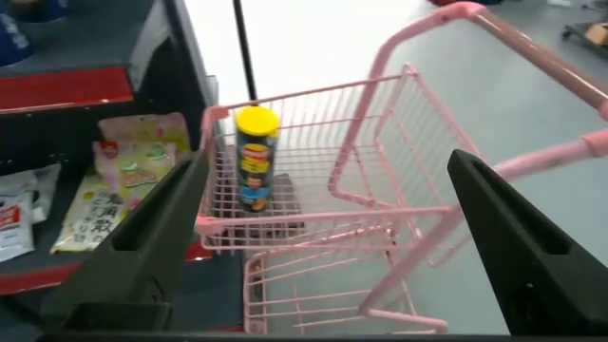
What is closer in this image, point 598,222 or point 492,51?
point 598,222

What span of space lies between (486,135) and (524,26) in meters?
1.892

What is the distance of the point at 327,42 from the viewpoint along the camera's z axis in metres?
2.478

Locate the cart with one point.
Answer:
[380,189]

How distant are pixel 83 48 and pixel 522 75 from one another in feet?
8.460

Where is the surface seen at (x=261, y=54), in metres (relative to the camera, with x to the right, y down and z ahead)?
(-0.301, -0.895, 2.366)

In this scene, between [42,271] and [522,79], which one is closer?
[42,271]

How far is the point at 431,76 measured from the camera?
215.7cm

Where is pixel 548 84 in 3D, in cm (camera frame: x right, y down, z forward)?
(166.7, -59.5, 207.8)

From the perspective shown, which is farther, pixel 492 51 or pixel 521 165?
pixel 492 51

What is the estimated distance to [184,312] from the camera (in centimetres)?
96.2

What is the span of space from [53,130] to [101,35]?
469 mm

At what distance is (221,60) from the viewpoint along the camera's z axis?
2123mm

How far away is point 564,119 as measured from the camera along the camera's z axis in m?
1.847

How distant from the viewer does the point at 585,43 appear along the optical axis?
7.291 ft

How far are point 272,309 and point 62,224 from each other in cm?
63.0

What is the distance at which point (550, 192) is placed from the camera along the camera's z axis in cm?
144.2

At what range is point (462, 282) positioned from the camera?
1149mm
